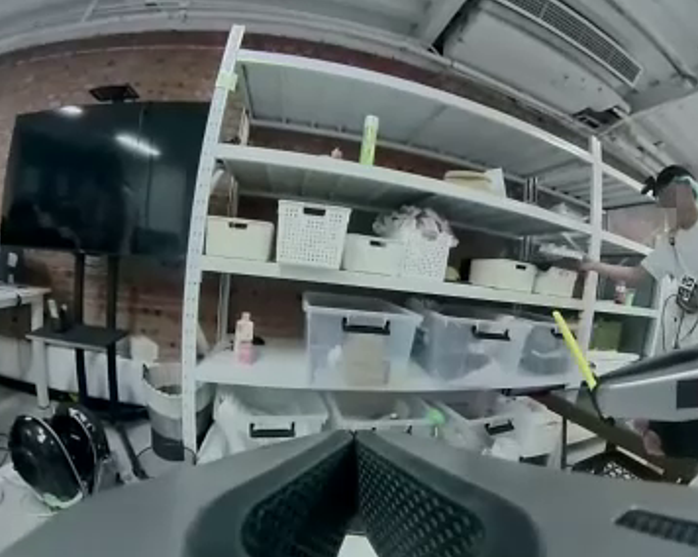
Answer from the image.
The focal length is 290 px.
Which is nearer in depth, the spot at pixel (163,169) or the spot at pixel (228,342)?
the spot at pixel (163,169)

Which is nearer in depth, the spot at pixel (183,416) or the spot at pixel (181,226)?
the spot at pixel (183,416)

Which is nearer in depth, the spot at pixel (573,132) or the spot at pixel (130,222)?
the spot at pixel (130,222)

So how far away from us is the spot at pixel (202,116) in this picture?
Roughly 45.4 inches from the viewpoint.

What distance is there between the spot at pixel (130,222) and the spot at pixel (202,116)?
I'd say 22.4 inches.

